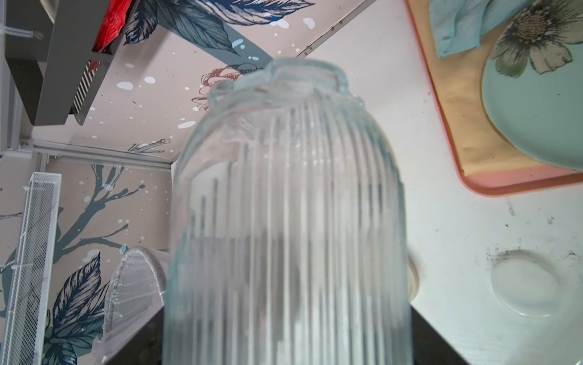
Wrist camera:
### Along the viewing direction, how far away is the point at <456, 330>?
0.307 metres

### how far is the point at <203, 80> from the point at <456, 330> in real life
0.657 metres

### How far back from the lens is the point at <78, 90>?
0.329 metres

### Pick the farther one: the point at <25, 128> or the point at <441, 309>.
The point at <25, 128>

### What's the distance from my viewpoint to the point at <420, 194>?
0.340 metres

